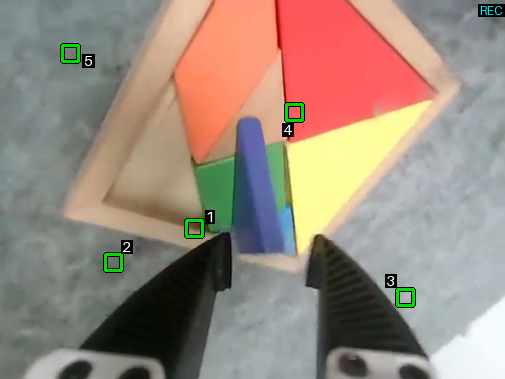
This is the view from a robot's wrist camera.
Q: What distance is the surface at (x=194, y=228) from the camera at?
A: approx. 160 millimeters
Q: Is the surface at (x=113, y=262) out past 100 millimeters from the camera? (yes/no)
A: yes
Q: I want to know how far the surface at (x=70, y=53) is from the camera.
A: approx. 106 millimeters
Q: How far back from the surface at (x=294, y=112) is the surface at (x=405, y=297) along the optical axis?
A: approx. 166 millimeters
